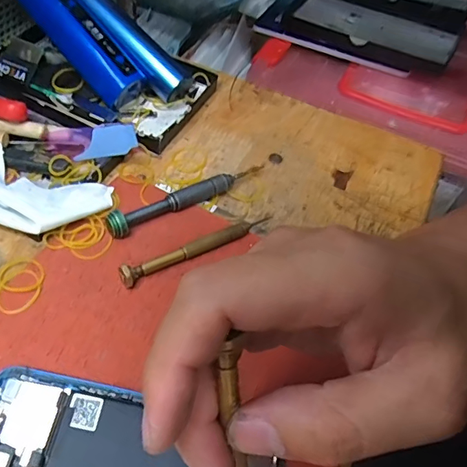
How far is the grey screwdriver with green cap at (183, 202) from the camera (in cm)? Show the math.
Edges: (105, 222), (262, 167)
Real size across the view ≈ 11.5 cm
Size in the image = √((262 − 105)² + (222 − 167)²) = 166 px
Focal length ≈ 470 px
Depth = focal length × real size / size in the image = 470 × 11.5 / 166 = 32.6 cm
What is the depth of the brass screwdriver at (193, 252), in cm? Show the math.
Edges: (122, 283), (268, 216)
Real size across the view ≈ 10.3 cm
Size in the image = √((268 − 122)² + (283 − 216)²) = 161 px
Depth = focal length × real size / size in the image = 470 × 10.3 / 161 = 30.1 cm
